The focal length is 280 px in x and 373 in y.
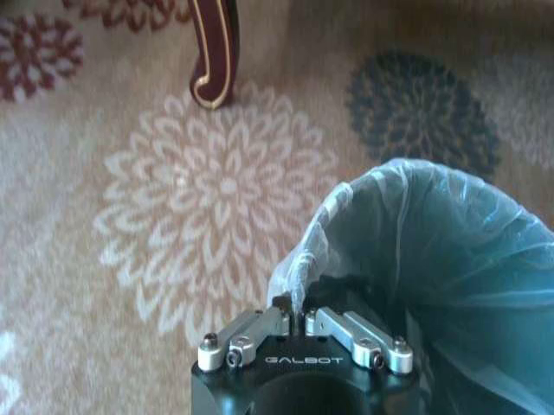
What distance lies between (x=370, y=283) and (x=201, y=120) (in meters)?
0.524

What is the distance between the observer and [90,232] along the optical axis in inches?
20.62

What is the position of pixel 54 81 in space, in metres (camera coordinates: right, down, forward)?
(-0.538, -0.226, 0.664)

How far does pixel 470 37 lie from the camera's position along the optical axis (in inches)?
34.29

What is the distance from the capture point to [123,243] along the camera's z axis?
52.2 cm

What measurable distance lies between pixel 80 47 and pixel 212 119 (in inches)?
15.43

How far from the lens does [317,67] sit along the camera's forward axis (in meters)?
0.760

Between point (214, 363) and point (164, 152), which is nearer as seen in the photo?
point (214, 363)

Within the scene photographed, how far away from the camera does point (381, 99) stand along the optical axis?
731 mm

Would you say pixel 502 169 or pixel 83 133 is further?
pixel 502 169

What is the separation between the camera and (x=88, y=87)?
26.38 inches

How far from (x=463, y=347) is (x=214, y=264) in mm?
398

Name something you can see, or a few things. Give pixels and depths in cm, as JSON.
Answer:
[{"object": "carved table leg", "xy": [212, 52], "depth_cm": 57.4}]

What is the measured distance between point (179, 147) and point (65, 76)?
33.1cm

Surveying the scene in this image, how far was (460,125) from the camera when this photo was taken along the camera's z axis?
0.716 m

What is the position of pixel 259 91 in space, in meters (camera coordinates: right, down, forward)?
(-0.053, -0.223, 0.709)

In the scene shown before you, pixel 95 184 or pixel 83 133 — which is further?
pixel 83 133

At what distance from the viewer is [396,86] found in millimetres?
757
